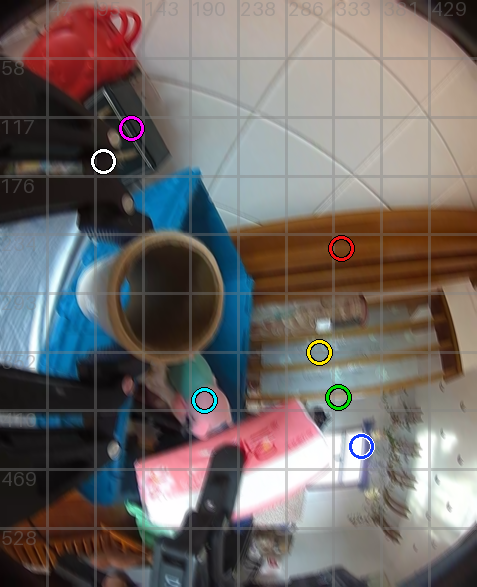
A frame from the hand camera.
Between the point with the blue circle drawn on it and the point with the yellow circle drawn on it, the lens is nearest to the point with the yellow circle drawn on it.
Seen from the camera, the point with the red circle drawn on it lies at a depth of 81 cm.
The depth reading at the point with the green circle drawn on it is 118 cm.
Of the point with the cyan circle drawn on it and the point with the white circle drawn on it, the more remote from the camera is the point with the cyan circle drawn on it.
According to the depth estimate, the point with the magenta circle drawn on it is 38 cm from the camera.
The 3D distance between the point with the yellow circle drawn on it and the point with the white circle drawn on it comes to 159 cm.
